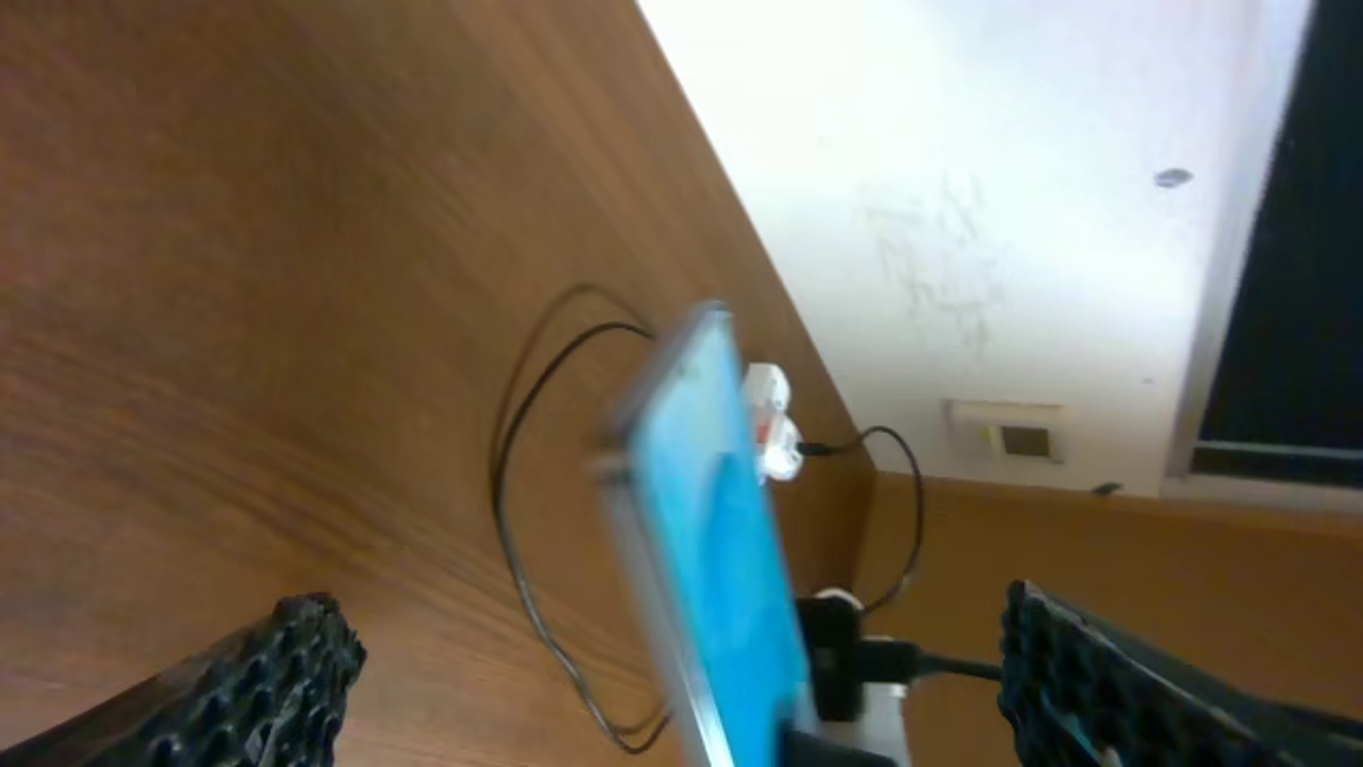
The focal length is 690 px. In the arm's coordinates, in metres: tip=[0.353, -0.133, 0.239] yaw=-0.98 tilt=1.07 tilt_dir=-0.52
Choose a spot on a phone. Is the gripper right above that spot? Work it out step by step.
Phone: at (697, 535)
Where the gripper would land: (28, 462)
Gap right in the picture ≈ 0.026 m
Gap up in the picture ≈ 0.007 m, ignoring height (the point only appears below the landing spot because of the viewpoint)
Picture right, in the arm's axes = (cos(yaw), sin(yaw)) = (cos(-0.98), sin(-0.98)) = (0.557, -0.830)
Picture up, in the arm's axes = (-sin(yaw), cos(yaw)) = (0.830, 0.557)
Move = gap right × picture right + gap up × picture up = 0.026 × (0.557, -0.830) + 0.007 × (0.830, 0.557) = (0.020, -0.018) m
New position = tip + move = (0.353, -0.133) + (0.020, -0.018) = (0.373, -0.151) m
Length of the move = √(0.020² + (-0.018)²) = 0.027 m
Lined up (within 0.02 m)? 0.027 ≥ 0.02, so no
